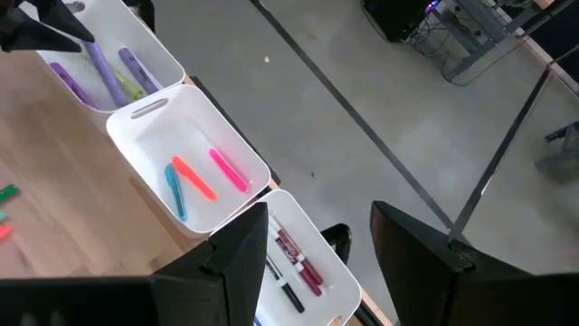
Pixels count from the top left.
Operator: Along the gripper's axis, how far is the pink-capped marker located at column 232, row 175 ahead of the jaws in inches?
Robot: 13
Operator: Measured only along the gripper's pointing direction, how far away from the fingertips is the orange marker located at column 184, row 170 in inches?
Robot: 12
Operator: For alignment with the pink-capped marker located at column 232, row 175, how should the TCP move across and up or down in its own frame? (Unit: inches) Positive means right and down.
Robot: (-4, 5)
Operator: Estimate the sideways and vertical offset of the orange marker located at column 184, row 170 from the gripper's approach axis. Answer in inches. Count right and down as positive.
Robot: (-7, 4)
